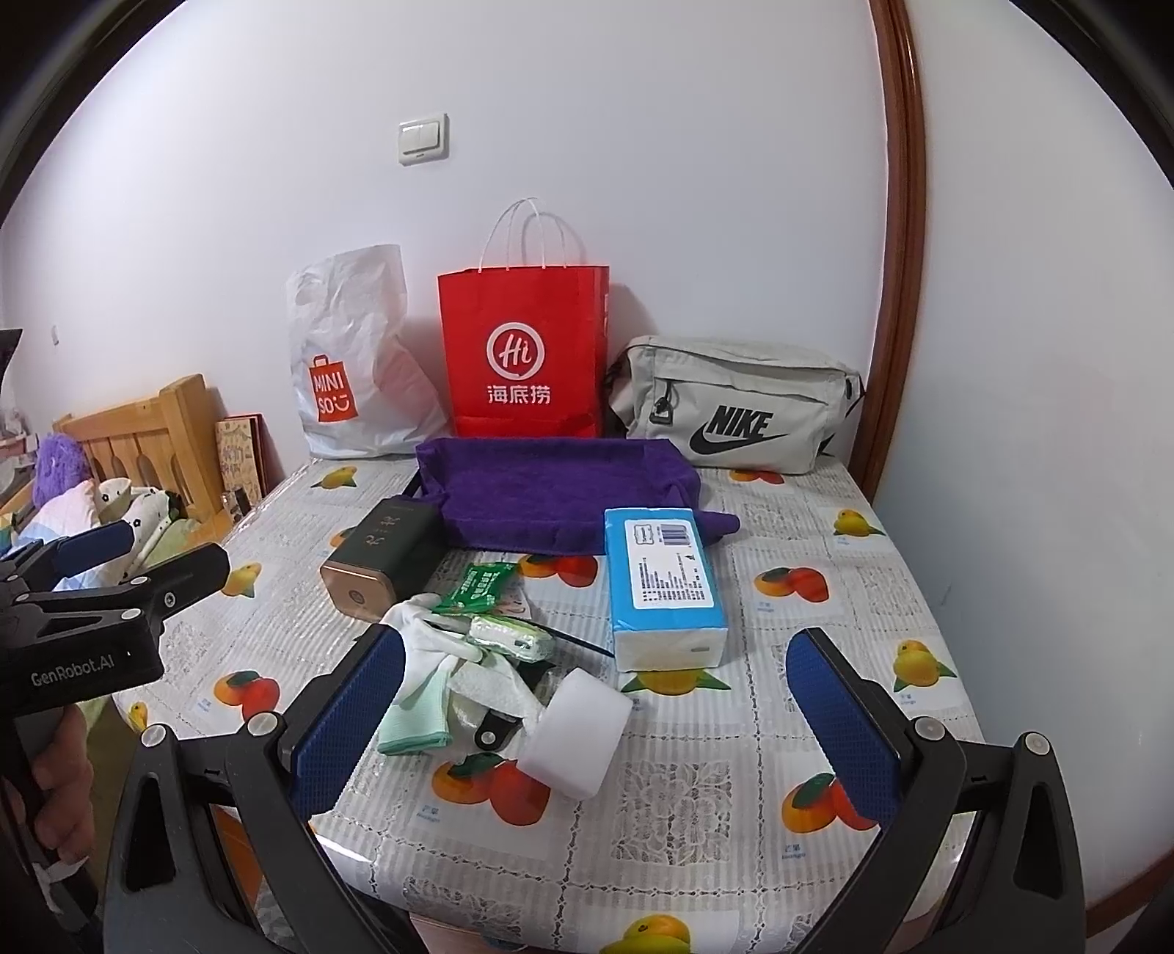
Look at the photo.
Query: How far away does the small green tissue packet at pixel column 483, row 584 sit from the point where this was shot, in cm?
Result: 40.8 cm or so.
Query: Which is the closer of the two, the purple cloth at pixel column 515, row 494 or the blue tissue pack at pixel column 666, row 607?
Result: The blue tissue pack is closer.
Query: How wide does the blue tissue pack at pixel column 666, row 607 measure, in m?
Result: roughly 0.088 m
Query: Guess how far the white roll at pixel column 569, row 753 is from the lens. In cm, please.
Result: Looks like 26.6 cm.
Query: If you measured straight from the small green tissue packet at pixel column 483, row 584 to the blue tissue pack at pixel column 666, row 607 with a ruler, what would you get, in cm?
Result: Approximately 17.3 cm.
